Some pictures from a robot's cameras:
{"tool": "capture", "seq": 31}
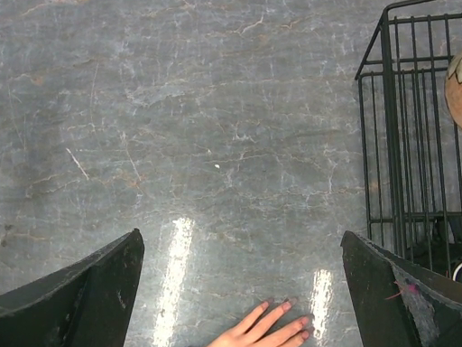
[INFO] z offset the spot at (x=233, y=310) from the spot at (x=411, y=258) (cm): 6.5
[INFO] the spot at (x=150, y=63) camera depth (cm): 59.1
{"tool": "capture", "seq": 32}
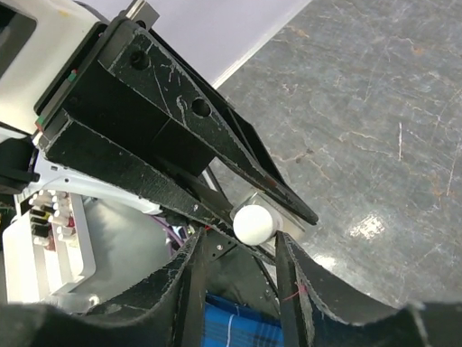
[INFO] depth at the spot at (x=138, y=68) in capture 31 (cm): 59.3
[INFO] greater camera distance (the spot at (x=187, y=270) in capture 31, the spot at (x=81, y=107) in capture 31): spot at (x=81, y=107) in capture 31
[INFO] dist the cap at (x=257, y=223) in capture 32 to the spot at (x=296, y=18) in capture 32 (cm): 73.4
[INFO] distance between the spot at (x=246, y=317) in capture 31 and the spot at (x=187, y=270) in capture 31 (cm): 11.0
